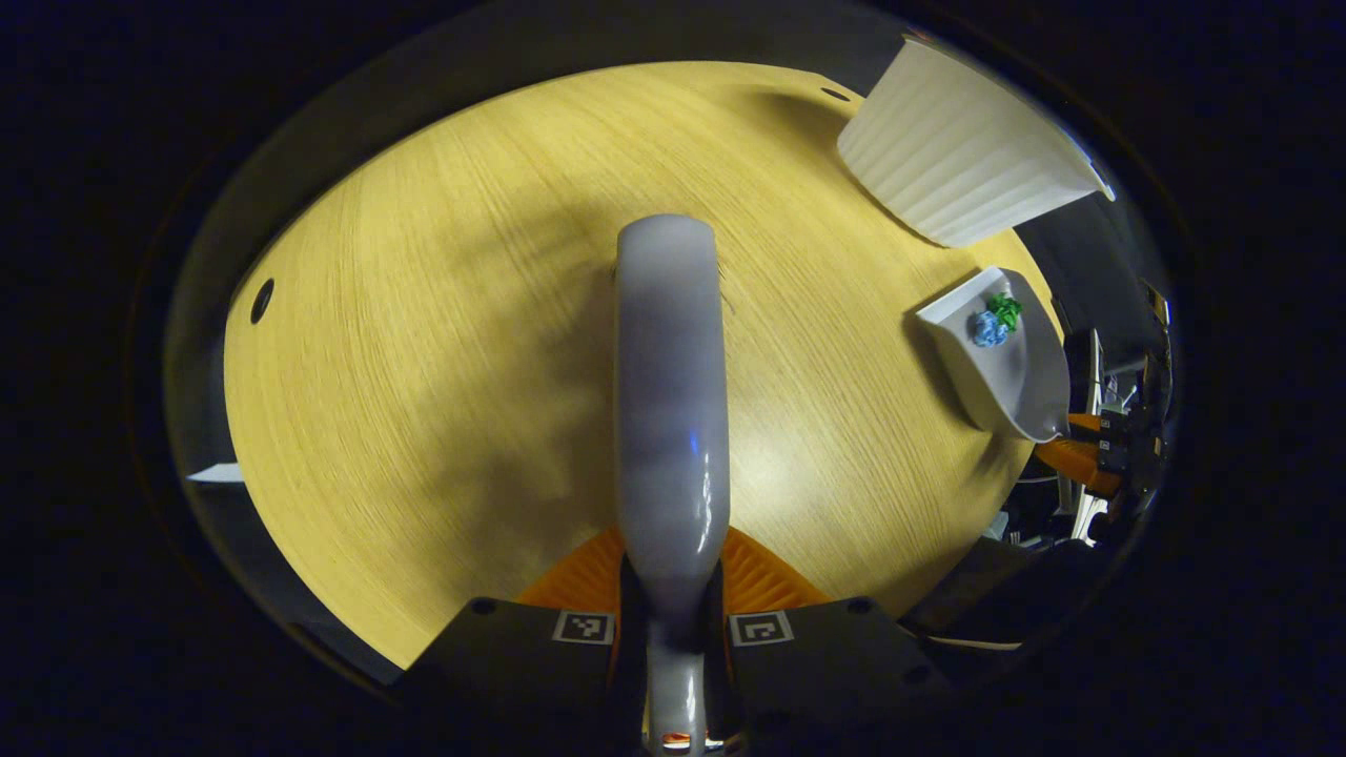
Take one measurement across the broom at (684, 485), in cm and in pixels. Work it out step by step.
True span ≈ 3.6 cm
Opposite edges: (616, 485), (729, 485)
Span in pixels = 729 - 616 = 113 px
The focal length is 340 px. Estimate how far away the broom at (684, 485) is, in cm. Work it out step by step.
Depth = focal length · true span / span in pixels = 340 · 3.6 / 113 = 10.8 cm
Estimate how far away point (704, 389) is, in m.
0.105
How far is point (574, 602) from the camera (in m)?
0.078
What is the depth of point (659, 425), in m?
0.100
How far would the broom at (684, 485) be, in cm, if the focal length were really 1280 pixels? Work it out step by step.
Depth = focal length · true span / span in pixels = 1280 · 3.6 / 113 = 40.8 cm
